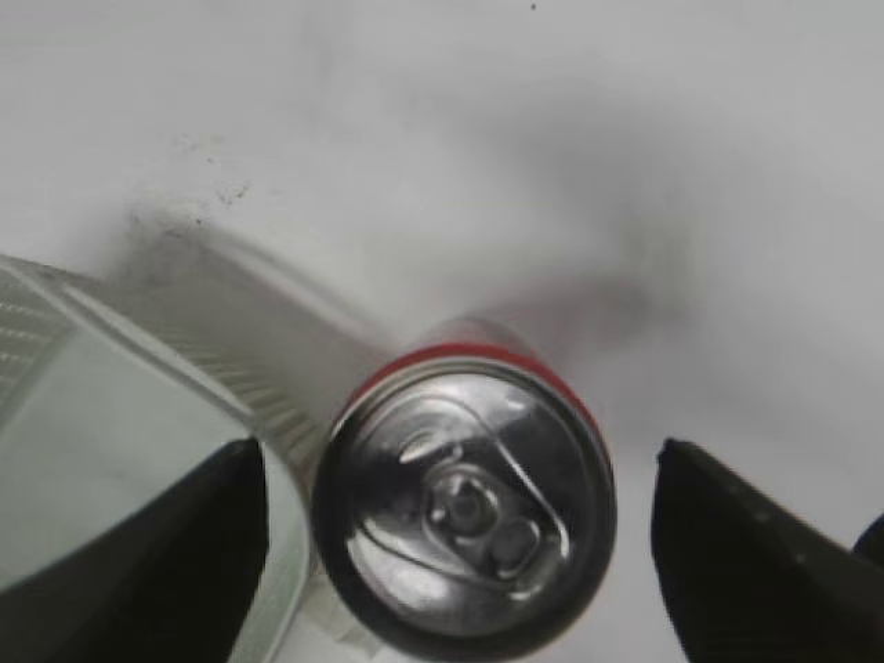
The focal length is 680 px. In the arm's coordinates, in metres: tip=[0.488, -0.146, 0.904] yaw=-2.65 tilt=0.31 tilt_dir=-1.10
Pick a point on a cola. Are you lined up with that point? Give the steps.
Cola: pixel (463, 525)
Going straight down, the gripper lands at: (458, 495)
Gap right in the image ~ 0.001 m
Gap up in the image ~ 0.000 m
Image right, in the arm's axes = (cos(yaw), sin(yaw)) = (cos(-2.65), sin(-2.65)) = (-0.882, -0.472)
Image up, in the arm's axes = (-sin(yaw), cos(yaw)) = (0.472, -0.882)
Move = gap right * image right + gap up * image up = 0.001 * (-0.882, -0.472) + 0.000 * (0.472, -0.882) = (-0.001, 0.000) m
Goal = tip + move = (0.488, -0.146) + (-0.001, 0.000) = (0.487, -0.146) m
Distance to move = sqrt((-0.001)**2 + 0.000**2) = 0.001 m
Lined up (within 0.02 m)? 0.001 < 0.02, so yes
